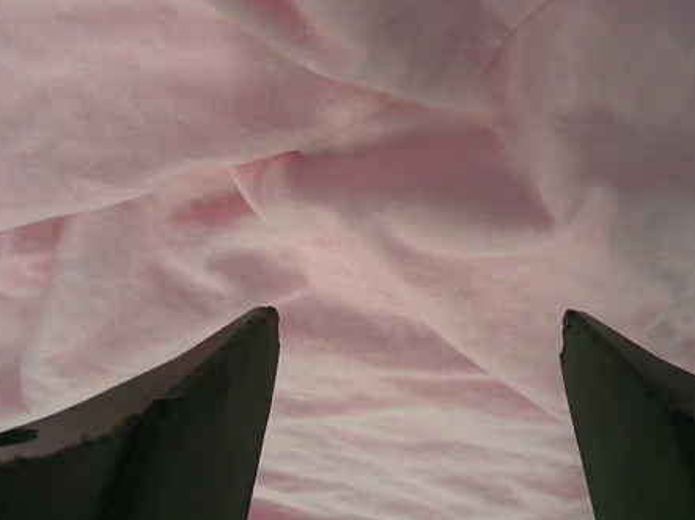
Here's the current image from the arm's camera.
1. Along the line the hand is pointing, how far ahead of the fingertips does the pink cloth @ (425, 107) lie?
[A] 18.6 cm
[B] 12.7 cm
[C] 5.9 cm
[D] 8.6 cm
C
